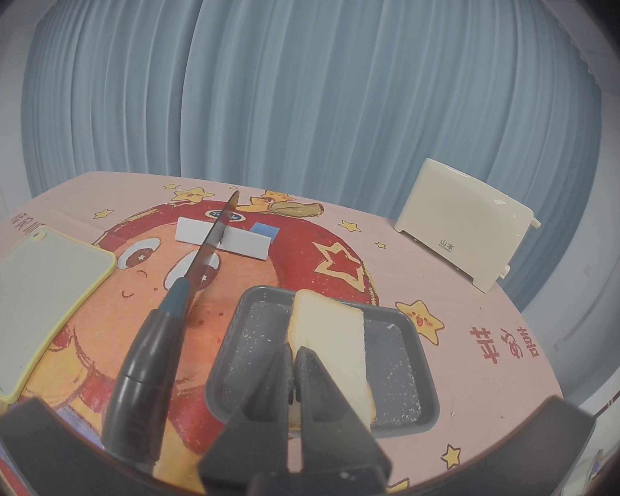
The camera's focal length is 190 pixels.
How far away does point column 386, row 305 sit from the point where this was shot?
19.2 centimeters.

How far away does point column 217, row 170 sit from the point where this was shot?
84.1 centimeters.

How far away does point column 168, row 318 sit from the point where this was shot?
6.2 centimeters.

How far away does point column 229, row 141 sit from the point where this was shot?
77.6 centimeters.

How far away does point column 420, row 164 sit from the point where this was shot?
82.1 centimeters.

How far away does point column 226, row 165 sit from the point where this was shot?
83.5 centimeters.

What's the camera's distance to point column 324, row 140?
77.2 centimeters.

